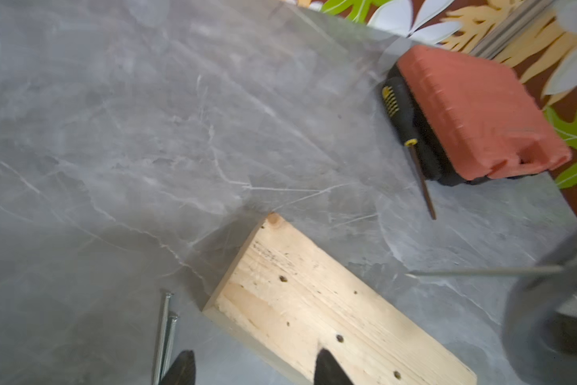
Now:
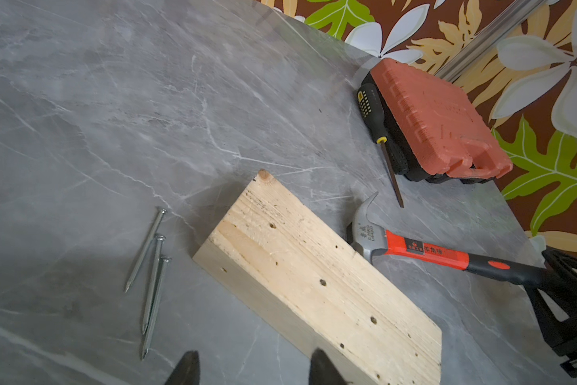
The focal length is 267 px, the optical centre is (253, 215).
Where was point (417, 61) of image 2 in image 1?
[454, 34]
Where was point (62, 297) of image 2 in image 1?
[73, 371]
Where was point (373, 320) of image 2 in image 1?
[397, 375]
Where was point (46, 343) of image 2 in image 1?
out of view
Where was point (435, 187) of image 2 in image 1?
[474, 189]
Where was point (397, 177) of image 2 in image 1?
[428, 184]
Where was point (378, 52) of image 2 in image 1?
[407, 30]
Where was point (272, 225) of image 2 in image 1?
[283, 278]
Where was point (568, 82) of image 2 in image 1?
out of view
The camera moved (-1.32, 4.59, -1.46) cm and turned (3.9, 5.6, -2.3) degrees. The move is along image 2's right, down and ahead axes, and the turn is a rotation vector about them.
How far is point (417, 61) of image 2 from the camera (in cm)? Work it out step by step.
In image 1: (454, 34)
Lens distortion: small, but non-square pixels can throw off triangulation
Estimated depth ≈ 65.4 cm
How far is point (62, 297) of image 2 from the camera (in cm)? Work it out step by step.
In image 1: (73, 371)
Lens distortion: small, but non-square pixels can throw off triangulation
Estimated depth ≈ 15.2 cm
